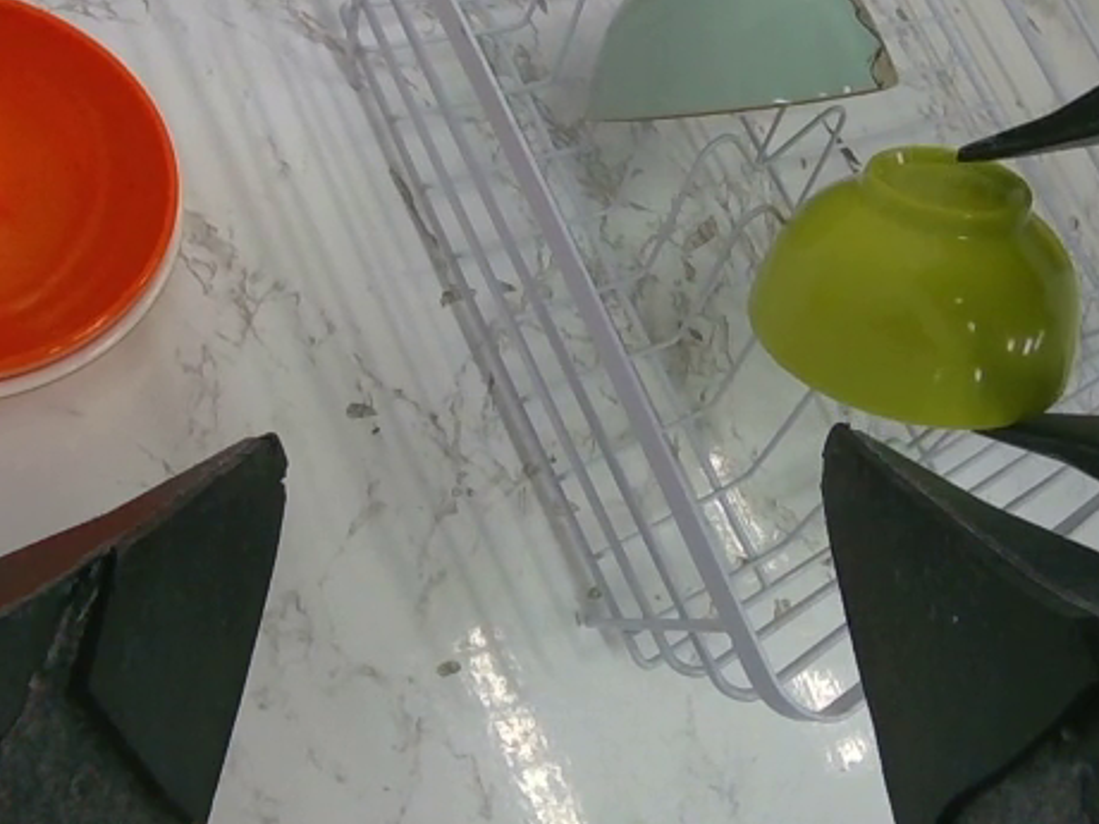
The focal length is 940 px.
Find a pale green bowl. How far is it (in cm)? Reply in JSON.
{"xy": [741, 22], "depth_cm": 32.1}
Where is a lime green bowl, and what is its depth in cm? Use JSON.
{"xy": [916, 297], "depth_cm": 28.7}
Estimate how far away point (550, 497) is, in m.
0.36
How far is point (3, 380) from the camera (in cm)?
23.6
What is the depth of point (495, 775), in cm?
31.3
